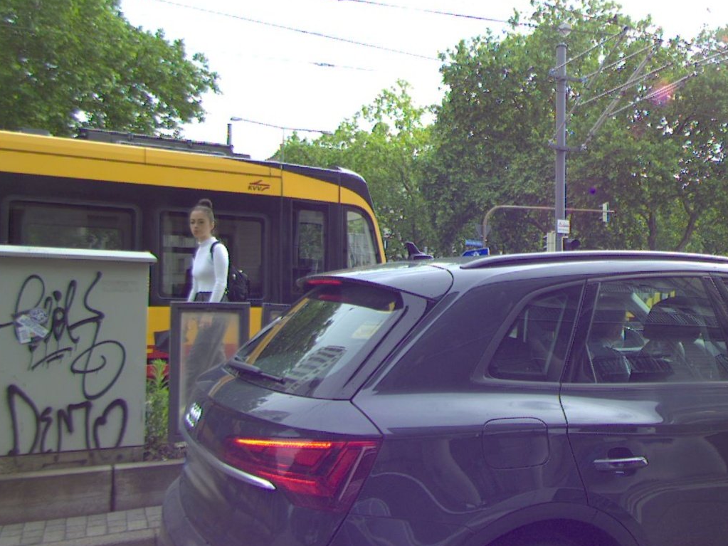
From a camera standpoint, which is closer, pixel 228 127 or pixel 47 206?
pixel 47 206

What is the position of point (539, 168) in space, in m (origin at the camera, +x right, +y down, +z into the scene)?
(10.81, -6.22, 42.01)

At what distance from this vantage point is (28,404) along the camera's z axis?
4.41m

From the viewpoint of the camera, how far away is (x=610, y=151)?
34434 millimetres

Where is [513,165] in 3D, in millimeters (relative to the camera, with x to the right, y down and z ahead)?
(9439, -6527, 43301)

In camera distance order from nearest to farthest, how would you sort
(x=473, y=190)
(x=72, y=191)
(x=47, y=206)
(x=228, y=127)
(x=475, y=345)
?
(x=475, y=345)
(x=72, y=191)
(x=47, y=206)
(x=228, y=127)
(x=473, y=190)

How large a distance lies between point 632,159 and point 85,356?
3380cm

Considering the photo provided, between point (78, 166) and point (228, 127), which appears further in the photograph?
point (228, 127)

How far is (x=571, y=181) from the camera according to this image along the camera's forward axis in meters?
37.2

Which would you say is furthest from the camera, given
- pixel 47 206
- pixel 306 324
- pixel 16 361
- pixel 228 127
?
pixel 228 127

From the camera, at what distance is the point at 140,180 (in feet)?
33.8

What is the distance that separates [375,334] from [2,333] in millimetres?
3019

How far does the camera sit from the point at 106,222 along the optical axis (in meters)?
12.5

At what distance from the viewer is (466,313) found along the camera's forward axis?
87.6 inches

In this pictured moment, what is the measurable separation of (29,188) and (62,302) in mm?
5982

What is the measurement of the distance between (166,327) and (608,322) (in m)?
2.70

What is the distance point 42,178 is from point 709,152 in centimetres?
3331

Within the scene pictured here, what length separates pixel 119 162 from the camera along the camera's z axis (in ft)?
33.5

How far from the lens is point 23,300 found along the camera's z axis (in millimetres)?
4440

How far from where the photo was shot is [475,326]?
86.8 inches

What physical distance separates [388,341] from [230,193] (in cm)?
889

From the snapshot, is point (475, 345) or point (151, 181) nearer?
point (475, 345)

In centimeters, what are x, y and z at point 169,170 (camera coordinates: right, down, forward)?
(-260, -135, 1042)
